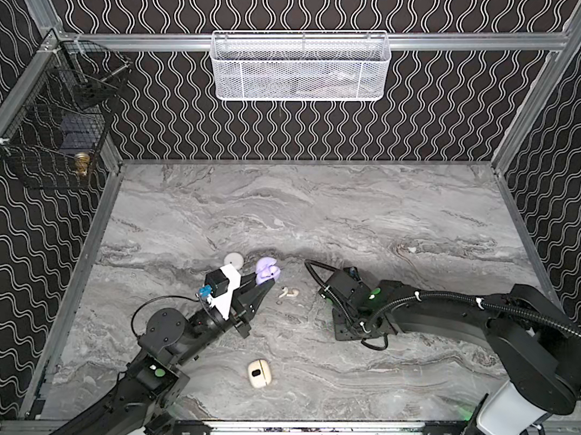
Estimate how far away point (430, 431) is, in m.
0.771
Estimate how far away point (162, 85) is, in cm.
107.4
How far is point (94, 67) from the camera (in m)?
1.020
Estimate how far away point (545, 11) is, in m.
0.915
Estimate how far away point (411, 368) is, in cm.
85.6
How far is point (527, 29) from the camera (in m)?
0.950
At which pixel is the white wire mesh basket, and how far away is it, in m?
(286, 66), 1.039 m
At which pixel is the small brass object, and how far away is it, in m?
(80, 158), 0.832 m
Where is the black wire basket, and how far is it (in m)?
(59, 121), 0.946 m
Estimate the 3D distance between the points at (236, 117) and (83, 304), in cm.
62.2
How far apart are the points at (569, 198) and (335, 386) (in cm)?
70.2
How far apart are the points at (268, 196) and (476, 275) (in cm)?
57.6
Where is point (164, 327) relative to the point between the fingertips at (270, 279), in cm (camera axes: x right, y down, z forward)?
-14.9, 4.5, -13.5
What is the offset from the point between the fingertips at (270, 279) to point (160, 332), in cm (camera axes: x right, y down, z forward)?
-15.3, 5.1, -13.8
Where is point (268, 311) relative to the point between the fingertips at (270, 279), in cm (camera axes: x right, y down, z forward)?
-1.4, 11.2, 20.8
